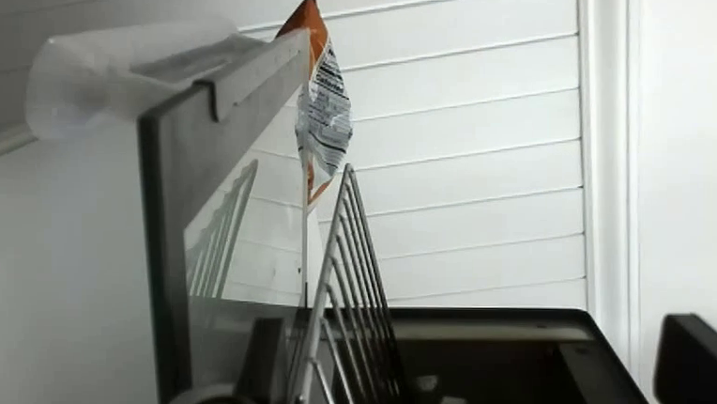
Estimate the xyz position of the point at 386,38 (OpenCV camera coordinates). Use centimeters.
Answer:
(4.2, -25.2, 109.5)

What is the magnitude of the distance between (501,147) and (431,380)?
2.563 feet

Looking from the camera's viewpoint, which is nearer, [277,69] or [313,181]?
[277,69]

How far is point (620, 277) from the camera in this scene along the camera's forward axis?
1.198 m

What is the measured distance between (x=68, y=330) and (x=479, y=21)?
0.983 meters

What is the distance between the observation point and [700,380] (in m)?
0.139

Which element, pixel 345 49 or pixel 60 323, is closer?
pixel 60 323

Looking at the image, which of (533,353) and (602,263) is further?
(602,263)

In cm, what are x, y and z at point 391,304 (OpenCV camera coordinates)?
(6.0, 18.8, 124.7)

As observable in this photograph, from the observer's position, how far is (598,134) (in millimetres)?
1130

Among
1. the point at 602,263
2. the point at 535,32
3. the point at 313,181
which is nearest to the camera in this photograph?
the point at 313,181

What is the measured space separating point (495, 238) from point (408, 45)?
360mm

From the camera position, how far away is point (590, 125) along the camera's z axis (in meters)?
1.126

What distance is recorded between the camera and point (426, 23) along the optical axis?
108.7cm

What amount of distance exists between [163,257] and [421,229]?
3.558 feet

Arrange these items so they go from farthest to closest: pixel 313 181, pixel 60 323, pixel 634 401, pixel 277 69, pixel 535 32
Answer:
1. pixel 535 32
2. pixel 313 181
3. pixel 634 401
4. pixel 277 69
5. pixel 60 323

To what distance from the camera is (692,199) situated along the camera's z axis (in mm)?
1164

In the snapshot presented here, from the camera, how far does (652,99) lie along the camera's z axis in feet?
3.655

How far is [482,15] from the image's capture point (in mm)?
1083

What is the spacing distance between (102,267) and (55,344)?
0.039 meters

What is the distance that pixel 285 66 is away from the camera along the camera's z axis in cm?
28.7

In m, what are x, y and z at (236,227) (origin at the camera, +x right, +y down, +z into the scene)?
(-0.035, 0.007, 0.194)

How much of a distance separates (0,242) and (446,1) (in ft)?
3.235
